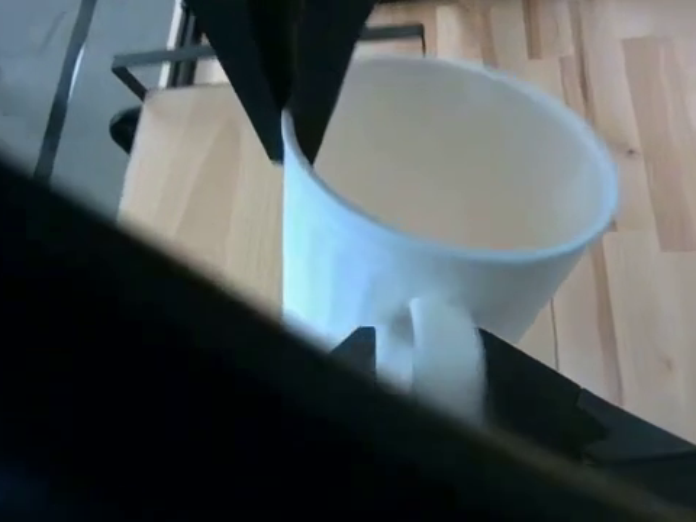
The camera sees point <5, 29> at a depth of 82.0 inches.
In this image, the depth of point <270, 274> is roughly 10.8 inches.
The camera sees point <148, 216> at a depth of 12.2 inches.
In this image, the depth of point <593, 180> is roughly 5.4 inches.
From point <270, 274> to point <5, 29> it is 98.3 inches.
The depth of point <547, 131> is 6.0 inches.
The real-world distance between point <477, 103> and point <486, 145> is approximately 0.6 inches.
